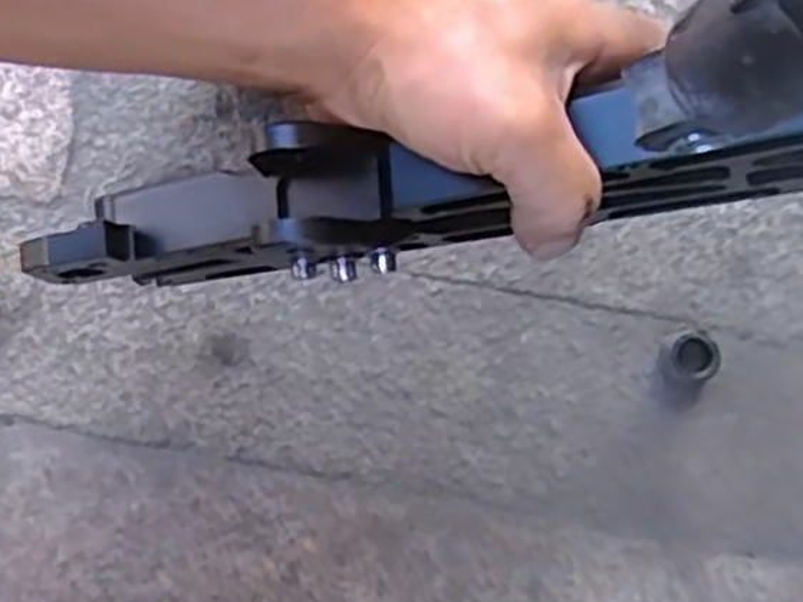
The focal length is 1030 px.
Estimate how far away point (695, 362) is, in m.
0.475
